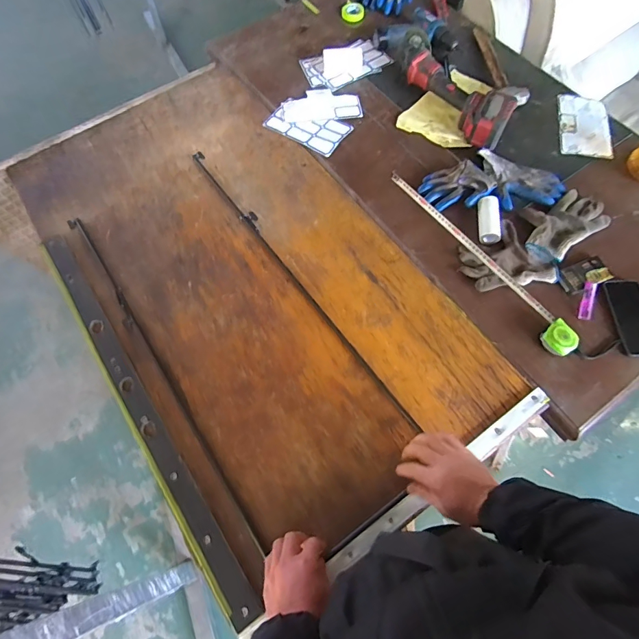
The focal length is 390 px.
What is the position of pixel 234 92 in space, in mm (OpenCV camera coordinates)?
(-229, -613, 1059)

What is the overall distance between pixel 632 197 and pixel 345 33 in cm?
88.4

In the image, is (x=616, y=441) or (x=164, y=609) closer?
(x=164, y=609)

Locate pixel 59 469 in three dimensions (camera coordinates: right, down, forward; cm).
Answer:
(-93.1, 53.9, 140.0)

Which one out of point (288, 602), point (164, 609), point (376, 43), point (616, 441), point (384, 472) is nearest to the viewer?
point (288, 602)

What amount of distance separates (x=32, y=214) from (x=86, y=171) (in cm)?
16.3

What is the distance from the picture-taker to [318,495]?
26.58 inches

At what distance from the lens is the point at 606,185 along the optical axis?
3.026 ft

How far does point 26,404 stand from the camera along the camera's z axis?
1.50 meters

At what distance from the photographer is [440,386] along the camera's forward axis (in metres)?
0.73

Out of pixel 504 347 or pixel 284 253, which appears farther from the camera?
pixel 284 253

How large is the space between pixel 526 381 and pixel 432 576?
0.49 metres

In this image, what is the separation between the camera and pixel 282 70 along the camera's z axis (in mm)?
1071

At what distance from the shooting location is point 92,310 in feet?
2.65

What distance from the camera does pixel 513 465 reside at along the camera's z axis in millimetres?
1356

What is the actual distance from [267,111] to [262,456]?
859 mm

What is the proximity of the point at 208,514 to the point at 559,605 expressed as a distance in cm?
55.5

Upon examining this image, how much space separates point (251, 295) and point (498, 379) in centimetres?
50.8

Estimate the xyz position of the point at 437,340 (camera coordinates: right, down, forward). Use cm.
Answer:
(22.9, 4.1, 76.2)

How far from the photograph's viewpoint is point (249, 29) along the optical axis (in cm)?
115.6

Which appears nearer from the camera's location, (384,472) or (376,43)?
(384,472)

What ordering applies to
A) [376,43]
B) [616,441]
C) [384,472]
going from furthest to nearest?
[616,441], [376,43], [384,472]

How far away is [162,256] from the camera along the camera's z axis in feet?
2.83
